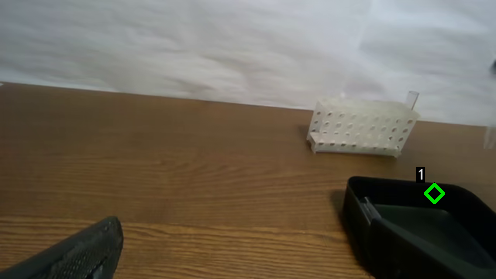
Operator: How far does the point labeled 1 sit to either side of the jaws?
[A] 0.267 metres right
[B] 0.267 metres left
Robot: [A] 0.267 metres right
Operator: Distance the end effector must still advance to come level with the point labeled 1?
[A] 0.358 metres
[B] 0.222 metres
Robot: [B] 0.222 metres
